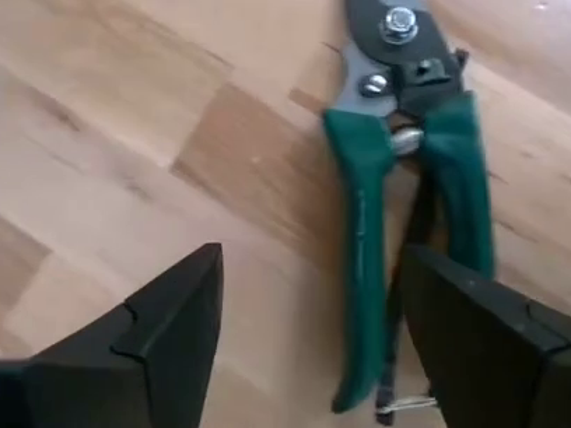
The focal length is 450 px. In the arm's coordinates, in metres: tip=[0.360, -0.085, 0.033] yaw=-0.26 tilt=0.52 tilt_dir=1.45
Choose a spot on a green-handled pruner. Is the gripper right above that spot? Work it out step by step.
Green-handled pruner: at (364, 210)
Where the gripper would land: (318, 256)
Error right in the image ≈ 0.015 m
Error up in the image ≈ 0.013 m
Image right, in the arm's axes = (cos(yaw), sin(yaw)) = (cos(-0.26), sin(-0.26)) = (0.966, -0.257)
Image up, in the arm's axes = (-sin(yaw), cos(yaw)) = (0.257, 0.966)
Move = error right · image right + error up · image up = 0.015 · (0.966, -0.257) + 0.013 · (0.257, 0.966) = (0.018, 0.009) m
Goal = tip + move = (0.360, -0.085) + (0.018, 0.009) = (0.378, -0.076) m
Distance to move = √(0.018² + 0.009²) = 0.02012 m
Lined up (within 0.02 m)? 0.02012 ≥ 0.02, so no
